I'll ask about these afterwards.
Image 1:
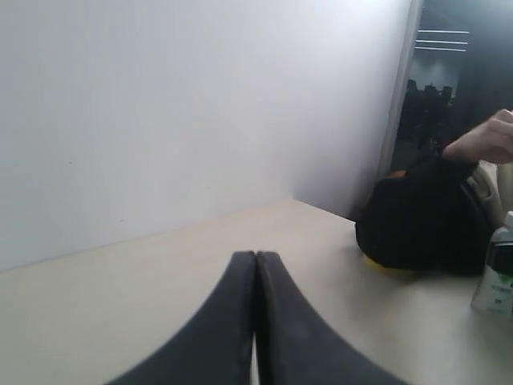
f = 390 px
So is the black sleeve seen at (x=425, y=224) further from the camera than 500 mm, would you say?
Yes.
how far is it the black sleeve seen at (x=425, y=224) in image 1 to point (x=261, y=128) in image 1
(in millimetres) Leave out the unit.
434
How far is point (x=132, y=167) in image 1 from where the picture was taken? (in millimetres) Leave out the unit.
740
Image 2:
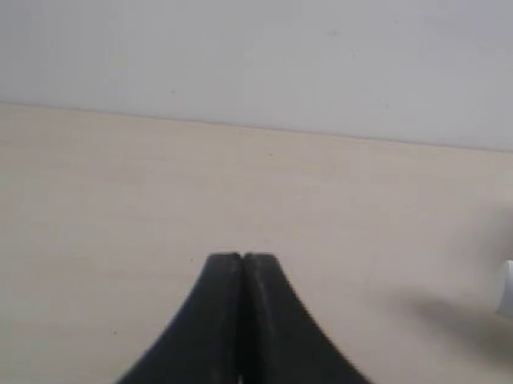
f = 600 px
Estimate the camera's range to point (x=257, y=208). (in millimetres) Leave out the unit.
558
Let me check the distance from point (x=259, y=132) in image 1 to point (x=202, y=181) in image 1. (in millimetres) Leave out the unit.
191
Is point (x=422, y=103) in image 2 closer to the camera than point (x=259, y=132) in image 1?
Yes.
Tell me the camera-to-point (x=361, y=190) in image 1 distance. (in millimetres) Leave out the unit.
1465
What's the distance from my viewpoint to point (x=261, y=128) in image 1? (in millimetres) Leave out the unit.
958
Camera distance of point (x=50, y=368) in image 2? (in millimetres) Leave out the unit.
371
